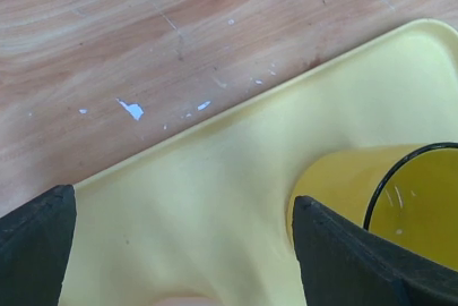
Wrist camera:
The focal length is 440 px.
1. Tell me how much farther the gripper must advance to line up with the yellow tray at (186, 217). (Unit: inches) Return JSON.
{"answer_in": 2.1}
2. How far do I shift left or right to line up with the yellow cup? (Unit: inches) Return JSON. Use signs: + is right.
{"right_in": 5.6}
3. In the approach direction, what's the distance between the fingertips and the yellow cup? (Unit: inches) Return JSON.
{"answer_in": 2.2}
